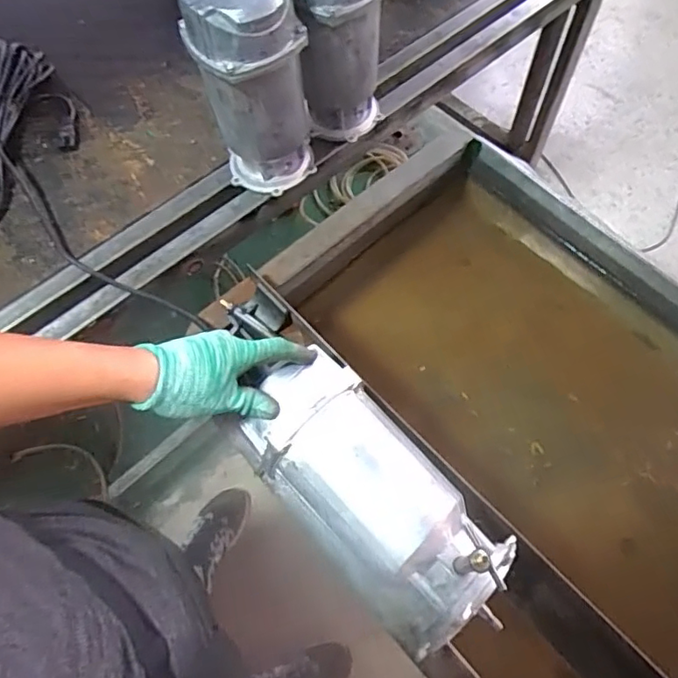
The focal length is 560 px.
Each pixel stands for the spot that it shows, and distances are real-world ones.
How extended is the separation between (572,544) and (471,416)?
0.721 feet

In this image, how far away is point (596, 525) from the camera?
797 mm

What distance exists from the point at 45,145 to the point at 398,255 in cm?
59.7

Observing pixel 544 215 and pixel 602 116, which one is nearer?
pixel 544 215

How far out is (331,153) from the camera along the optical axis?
2.807ft

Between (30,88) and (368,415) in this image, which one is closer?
(368,415)

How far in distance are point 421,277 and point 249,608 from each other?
35.45 inches

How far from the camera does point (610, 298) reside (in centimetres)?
86.9

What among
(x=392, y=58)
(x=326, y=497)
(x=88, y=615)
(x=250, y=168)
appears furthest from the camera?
(x=392, y=58)

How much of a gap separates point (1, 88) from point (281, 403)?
83.3 cm

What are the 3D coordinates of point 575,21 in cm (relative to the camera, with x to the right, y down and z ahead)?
(55.1, -74.0, 119.2)

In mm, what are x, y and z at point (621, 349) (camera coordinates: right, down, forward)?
(449, 16, 858)

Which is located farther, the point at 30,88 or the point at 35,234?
the point at 30,88

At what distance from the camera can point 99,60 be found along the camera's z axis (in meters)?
1.006

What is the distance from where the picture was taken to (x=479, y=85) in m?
1.964

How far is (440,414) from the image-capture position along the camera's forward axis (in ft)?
2.869

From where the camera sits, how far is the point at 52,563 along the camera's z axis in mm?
406

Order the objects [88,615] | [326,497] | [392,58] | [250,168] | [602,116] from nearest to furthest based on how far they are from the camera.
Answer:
[88,615] < [326,497] < [250,168] < [392,58] < [602,116]

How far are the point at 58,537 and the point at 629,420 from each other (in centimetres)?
76.1

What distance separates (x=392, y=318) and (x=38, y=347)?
0.563 metres

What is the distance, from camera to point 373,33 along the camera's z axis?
2.410 ft

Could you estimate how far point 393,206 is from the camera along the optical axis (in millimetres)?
834

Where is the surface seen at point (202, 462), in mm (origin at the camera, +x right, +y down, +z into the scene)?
(-344, 311, 1492)
